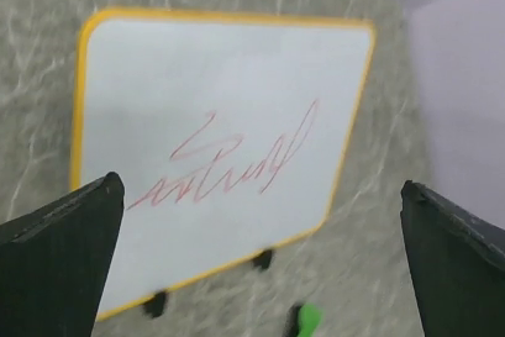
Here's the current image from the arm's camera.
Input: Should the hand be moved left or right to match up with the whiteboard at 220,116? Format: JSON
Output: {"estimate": "left"}
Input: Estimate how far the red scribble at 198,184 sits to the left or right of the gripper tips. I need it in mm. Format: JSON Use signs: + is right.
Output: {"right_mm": -73}
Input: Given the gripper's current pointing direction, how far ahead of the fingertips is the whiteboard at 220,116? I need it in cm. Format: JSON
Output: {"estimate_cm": 21.0}
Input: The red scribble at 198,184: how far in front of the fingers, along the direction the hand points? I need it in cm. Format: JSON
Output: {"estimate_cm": 17.0}
